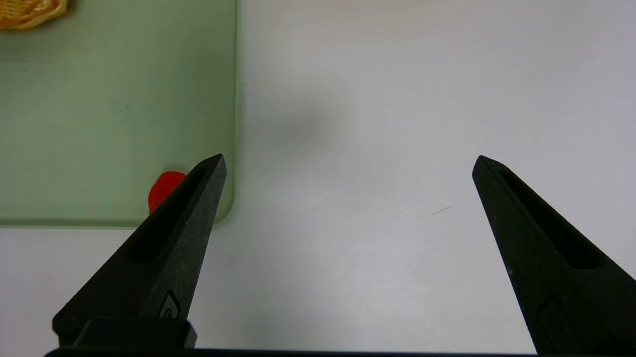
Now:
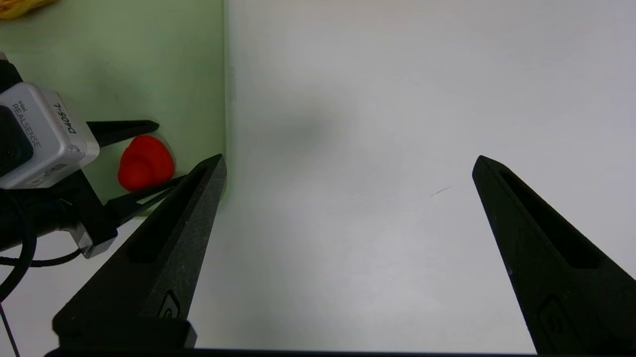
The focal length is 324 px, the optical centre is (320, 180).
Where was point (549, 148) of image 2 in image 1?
[549, 161]
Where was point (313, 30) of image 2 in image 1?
[322, 45]
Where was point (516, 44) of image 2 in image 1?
[518, 61]
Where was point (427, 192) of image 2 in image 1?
[431, 203]
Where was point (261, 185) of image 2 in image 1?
[270, 195]
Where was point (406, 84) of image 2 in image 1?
[412, 98]
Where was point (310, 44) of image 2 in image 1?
[318, 58]
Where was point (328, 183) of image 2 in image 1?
[335, 194]
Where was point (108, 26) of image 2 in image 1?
[121, 39]
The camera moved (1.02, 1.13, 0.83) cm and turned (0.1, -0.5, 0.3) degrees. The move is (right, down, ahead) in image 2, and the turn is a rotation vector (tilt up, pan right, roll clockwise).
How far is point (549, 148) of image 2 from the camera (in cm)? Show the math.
In image 1: (549, 161)
Lens distortion: small
Corrected for the turn = (549, 161) rotated by (-0.1, 0.5, -0.3) degrees = (553, 160)
Shift in y = 160 − 148 = 12 px
Pixels from centre = 160 − 180 = -20 px
Depth = (focal length × move down − pixels from centre × move ahead) ÷ shift = (324 × 1.13 − (-20) × 0.83) ÷ 12 = (366.12 − (-16.6)) ÷ 12 = 382.72 ÷ 12 = 31.9 cm
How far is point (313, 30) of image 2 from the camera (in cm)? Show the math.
In image 1: (322, 45)
Lens distortion: small
Corrected for the turn = (322, 45) rotated by (-0.1, 0.5, -0.3) degrees = (324, 46)
Shift in y = 46 − 30 = 16 px
Pixels from centre = 46 − 180 = -134 px
Depth = (focal length × move down − pixels from centre × move ahead) ÷ shift = (324 × 1.13 − (-134) × 0.83) ÷ 16 = (366.12 − (-111.22)) ÷ 16 = 477.34 ÷ 16 = 29.8 cm
